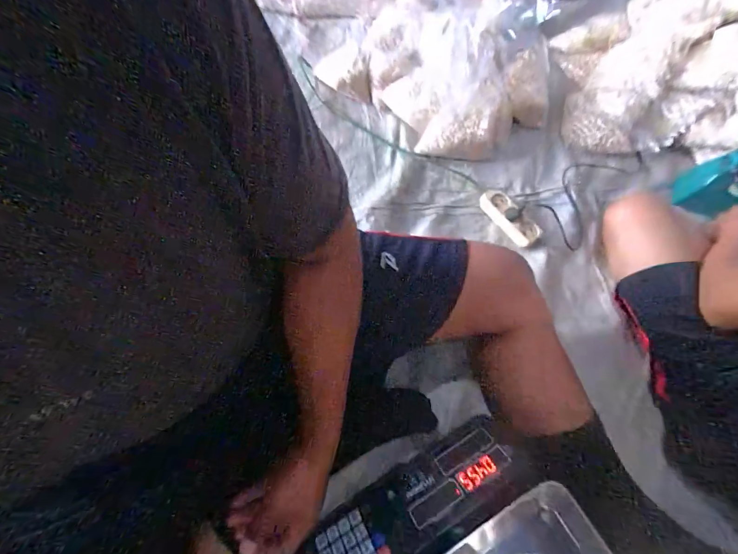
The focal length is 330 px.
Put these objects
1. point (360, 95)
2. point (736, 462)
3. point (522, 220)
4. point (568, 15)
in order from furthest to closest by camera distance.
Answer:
point (568, 15)
point (360, 95)
point (522, 220)
point (736, 462)

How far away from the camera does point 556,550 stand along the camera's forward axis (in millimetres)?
375

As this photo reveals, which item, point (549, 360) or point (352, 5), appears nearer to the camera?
point (549, 360)

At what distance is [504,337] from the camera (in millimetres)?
476

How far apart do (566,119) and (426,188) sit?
1.404 ft

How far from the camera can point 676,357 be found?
1.673ft

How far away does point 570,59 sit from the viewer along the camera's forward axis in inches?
37.28

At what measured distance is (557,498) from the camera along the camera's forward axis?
1.288ft

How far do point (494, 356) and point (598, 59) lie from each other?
899mm

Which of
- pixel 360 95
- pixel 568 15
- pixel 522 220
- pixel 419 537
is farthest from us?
pixel 568 15

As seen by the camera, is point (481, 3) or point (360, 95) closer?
point (360, 95)

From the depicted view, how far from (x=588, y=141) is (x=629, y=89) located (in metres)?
0.138

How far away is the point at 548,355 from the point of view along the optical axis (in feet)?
1.509

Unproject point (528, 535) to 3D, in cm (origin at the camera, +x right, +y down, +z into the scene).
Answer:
(18.6, 30.1, 38.4)

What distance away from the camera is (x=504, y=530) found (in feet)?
1.264

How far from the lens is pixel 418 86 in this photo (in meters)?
0.814

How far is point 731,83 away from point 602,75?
0.826ft

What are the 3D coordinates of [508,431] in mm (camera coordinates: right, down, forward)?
(197, 219, 466)

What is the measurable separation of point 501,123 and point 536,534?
0.742 meters

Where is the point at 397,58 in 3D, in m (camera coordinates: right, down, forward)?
(0.076, -0.578, 0.872)

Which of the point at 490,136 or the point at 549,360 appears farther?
the point at 490,136

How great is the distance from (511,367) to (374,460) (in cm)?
24.1

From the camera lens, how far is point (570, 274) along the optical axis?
655 millimetres
